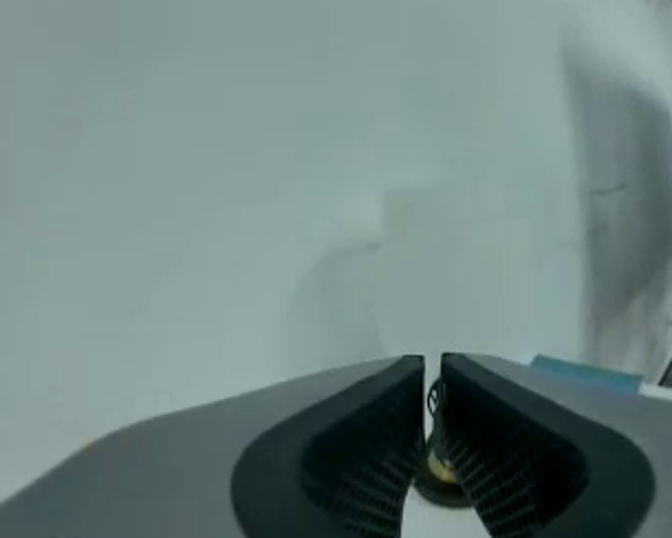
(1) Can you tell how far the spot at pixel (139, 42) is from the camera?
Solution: The spot at pixel (139, 42) is at a depth of 31.3 centimetres.
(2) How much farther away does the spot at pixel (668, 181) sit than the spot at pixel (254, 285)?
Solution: The front-to-back separation from the spot at pixel (254, 285) back to the spot at pixel (668, 181) is 63.7 centimetres.
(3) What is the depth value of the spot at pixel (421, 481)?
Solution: The range from the camera to the spot at pixel (421, 481) is 40.9 centimetres.
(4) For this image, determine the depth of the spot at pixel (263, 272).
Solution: The z-distance from the camera to the spot at pixel (263, 272) is 41.2 centimetres.
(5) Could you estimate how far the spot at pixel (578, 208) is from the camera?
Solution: As far as I can tell, the spot at pixel (578, 208) is 67.3 centimetres from the camera.
